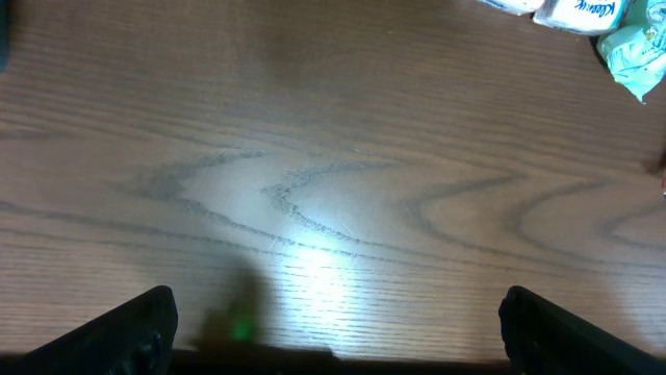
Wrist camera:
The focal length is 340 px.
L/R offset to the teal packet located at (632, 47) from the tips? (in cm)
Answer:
21.9 right
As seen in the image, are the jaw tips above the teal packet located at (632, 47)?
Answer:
no
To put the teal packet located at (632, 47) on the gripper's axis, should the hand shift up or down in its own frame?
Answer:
up
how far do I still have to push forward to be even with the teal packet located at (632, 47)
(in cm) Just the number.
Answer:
19.6
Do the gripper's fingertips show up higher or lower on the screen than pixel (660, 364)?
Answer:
higher
